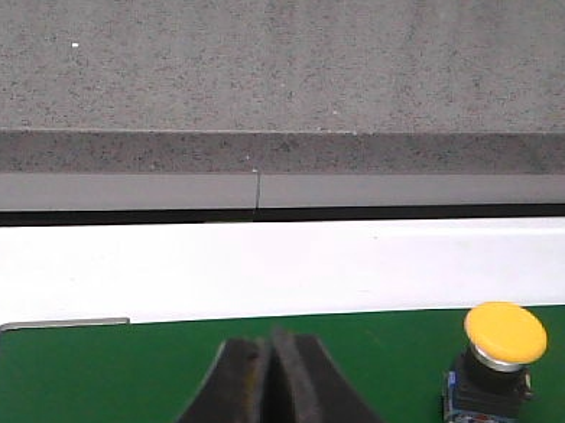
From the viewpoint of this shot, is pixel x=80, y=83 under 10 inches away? Nope.
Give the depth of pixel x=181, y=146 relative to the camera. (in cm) 56.6 centimetres.
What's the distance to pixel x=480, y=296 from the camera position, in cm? 57.4 centimetres.
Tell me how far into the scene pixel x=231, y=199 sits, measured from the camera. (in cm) 62.0 centimetres.
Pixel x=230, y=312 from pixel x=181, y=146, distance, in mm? 139 millimetres.
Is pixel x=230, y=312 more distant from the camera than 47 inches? Nope.
